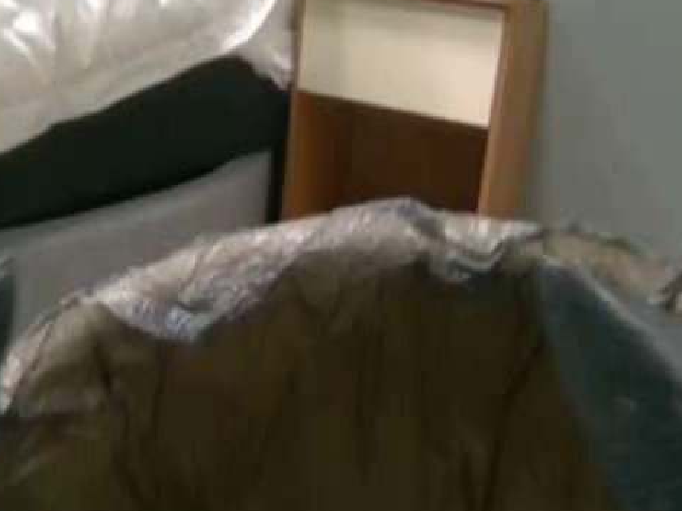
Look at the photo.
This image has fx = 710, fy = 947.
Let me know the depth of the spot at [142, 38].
0.84 m
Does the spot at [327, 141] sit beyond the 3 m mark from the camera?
No
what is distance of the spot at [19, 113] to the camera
0.70 m
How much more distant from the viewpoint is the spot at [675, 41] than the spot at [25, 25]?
0.73 m
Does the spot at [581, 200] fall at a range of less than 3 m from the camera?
Yes
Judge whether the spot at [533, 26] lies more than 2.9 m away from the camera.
No
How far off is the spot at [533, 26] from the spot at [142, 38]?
0.78 m
